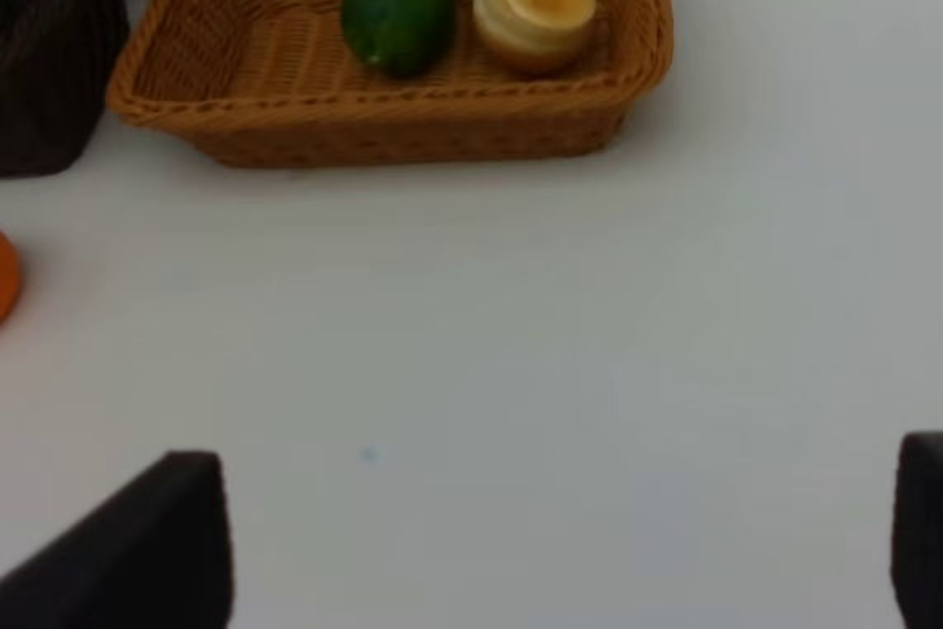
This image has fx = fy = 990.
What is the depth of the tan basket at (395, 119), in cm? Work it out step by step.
True size ≈ 29.2 cm
Edges: (121, 57), (672, 17)
Size in pixels = √((672 − 121)² + (57 − 17)²) = 552 px
Depth = focal length × true size / size in pixels = 990 × 29.2 / 552 = 52.4 cm
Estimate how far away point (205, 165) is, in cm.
58.0
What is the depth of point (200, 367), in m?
0.478
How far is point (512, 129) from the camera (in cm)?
51.9
